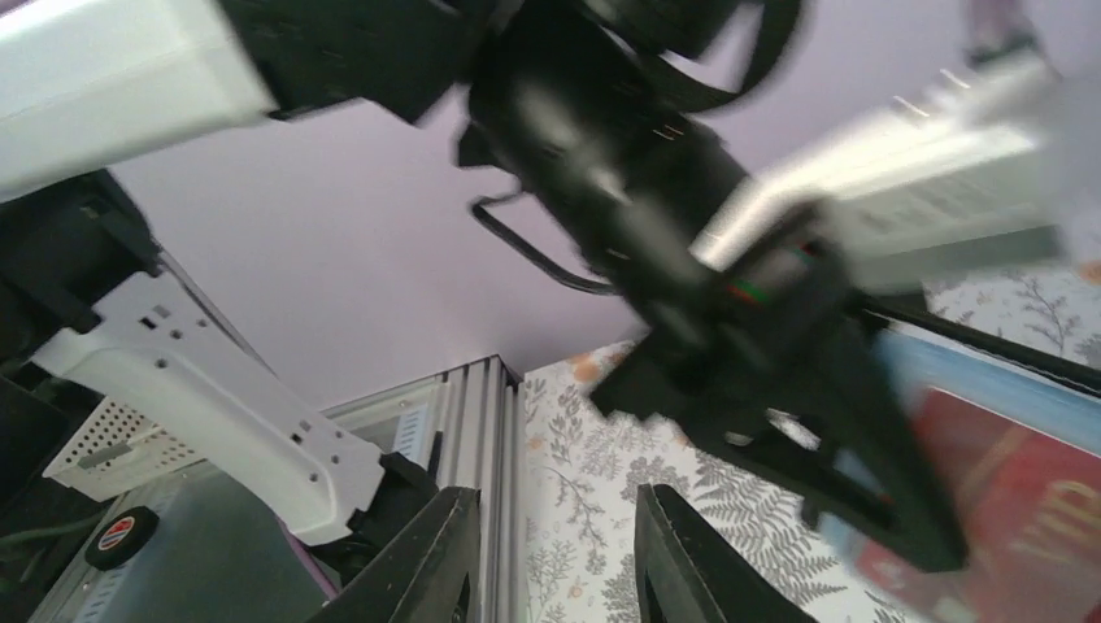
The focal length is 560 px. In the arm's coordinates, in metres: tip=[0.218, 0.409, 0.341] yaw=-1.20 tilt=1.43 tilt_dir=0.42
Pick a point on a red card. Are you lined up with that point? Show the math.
Red card: pixel (1039, 513)
Spot straight below the gripper: below the picture
Offset right in the picture ≈ 0.094 m
Offset up in the picture ≈ 0.024 m
Picture right, in the arm's axes = (cos(yaw), sin(yaw)) = (cos(-1.20), sin(-1.20)) = (0.362, -0.932)
Picture up, in the arm's axes = (-sin(yaw), cos(yaw)) = (0.932, 0.362)
Move = offset right × picture right + offset up × picture up = 0.094 × (0.362, -0.932) + 0.024 × (0.932, 0.362) = (0.056, -0.079) m
Target = tip + move = (0.218, 0.409) + (0.056, -0.079) = (0.274, 0.330) m
Length of the move = √(0.056² + (-0.079)²) = 0.097 m
Lined up (within 0.02 m)? 0.097 ≥ 0.02, so no
